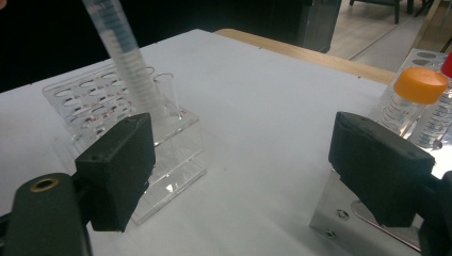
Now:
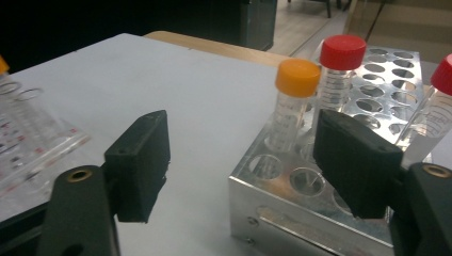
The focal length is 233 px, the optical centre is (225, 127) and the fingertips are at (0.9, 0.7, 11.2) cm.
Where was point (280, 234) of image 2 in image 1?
[370, 230]
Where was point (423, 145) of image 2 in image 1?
out of view
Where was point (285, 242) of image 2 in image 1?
[372, 239]
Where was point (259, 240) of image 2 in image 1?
[340, 234]
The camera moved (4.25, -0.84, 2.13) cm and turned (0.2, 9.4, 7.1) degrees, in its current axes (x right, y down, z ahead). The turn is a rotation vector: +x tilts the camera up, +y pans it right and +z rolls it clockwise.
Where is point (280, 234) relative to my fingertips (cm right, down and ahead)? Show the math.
Match in image 1: (370, 230)
Lens distortion: small
With the camera's turn undone = (370, 230) rotated by (-0.2, -9.4, -7.1) degrees = (332, 207)
Parallax in x = 332 - 280 = 52 px
Pixels from centre = 332 - 225 = 107 px
Depth = (focal length × move right - pixels from centre × move ahead) / parallax = (233 × 4.25 - 107 × 2.13) / 52 = (990.25 - 227.91) / 52 = 762.34 / 52 = 14.7 cm
Right of the camera = (x - centre x) × depth / focal length = (280 - 225) × 14.7 / 233 = 3.5 cm
Down from the camera = (y - centre y) × depth / focal length = (234 - 127) × 14.7 / 233 = 6.8 cm
From the fingertips = (right, down, depth) - fingertips = (3.5, 6.8, 14.7) - (0.9, 0.7, 11.2) = (2.6, 6.1, 3.5) cm
Between the fingers? no
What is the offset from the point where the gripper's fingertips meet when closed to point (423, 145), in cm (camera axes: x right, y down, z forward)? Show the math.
Match in image 1: out of view, so can't triangulate
Depth ≈ 12.2 cm
Right of the camera = (x - centre x) × depth / focal length = (423 - 225) × 12.2 / 233 = 10.4 cm
Down from the camera = (y - centre y) × depth / focal length = (145 - 127) × 12.2 / 233 = 0.9 cm
From the fingertips = (right, down, depth) - fingertips = (10.4, 0.9, 12.2) - (0.9, 0.7, 11.2) = (9.5, 0.2, 1.0) cm
Between the fingers? no
